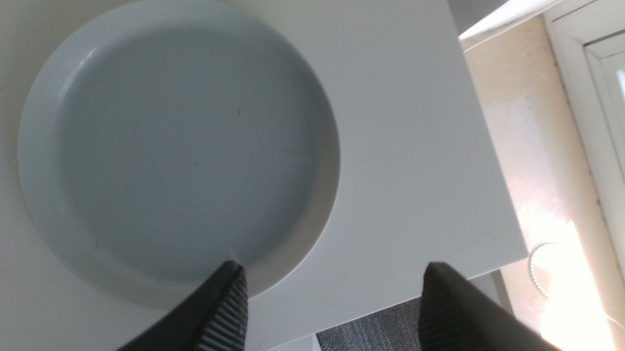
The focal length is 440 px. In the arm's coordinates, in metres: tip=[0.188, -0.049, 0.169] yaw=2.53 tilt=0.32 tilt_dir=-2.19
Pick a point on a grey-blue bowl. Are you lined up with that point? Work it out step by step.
Grey-blue bowl: at (181, 146)
Going straight down, the gripper lands at: (323, 220)
Offset right in the image: about -0.088 m
Offset up in the image: about 0.042 m
Image right, in the arm's axes = (cos(yaw), sin(yaw)) = (cos(2.53), sin(2.53)) = (-0.819, 0.574)
Image up, in the arm's axes = (-sin(yaw), cos(yaw)) = (-0.574, -0.819)
Move = offset right * image right + offset up * image up = -0.088 * (-0.819, 0.574) + 0.042 * (-0.574, -0.819) = (0.048, -0.085) m
Target = tip + move = (0.188, -0.049) + (0.048, -0.085) = (0.236, -0.134) m
Distance to move = sqrt(0.048^2 + (-0.085)^2) = 0.098 m
Lined up (within 0.02 m)? 0.098 >= 0.02, so no
